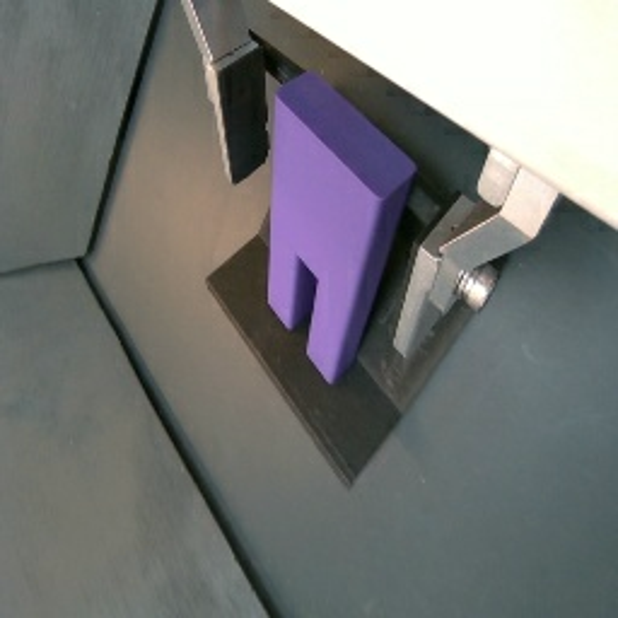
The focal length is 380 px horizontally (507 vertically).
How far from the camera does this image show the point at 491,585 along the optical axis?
0.185 m

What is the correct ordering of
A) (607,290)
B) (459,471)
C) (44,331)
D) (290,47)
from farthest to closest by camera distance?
1. (44,331)
2. (290,47)
3. (459,471)
4. (607,290)

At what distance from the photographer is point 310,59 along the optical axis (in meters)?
0.217

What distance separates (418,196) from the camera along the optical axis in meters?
0.167

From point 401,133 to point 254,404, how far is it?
6.22 inches

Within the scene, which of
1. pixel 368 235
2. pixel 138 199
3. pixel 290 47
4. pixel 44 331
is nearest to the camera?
pixel 368 235

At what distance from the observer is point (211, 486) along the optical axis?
0.946 ft

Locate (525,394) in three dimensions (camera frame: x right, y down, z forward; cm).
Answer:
(10.2, 3.0, 17.1)

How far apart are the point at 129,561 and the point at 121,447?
0.063m

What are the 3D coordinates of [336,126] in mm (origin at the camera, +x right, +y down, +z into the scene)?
(12, -47, 129)

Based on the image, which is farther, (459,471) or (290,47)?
(290,47)

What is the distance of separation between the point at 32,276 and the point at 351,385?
1.070ft

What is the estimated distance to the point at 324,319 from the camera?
17.5cm

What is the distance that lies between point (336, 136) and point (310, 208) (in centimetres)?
2.6

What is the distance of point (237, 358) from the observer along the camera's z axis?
0.865ft

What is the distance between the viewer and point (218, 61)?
0.433ft

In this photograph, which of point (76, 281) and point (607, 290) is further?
point (76, 281)

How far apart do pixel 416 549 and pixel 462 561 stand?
2.4cm

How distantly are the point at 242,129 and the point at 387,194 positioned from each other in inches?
2.49

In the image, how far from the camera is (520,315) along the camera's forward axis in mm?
170

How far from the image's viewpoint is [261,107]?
0.149 metres

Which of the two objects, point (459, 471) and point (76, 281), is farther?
point (76, 281)

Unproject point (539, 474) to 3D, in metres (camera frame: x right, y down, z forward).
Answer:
(0.108, 0.057, 0.170)
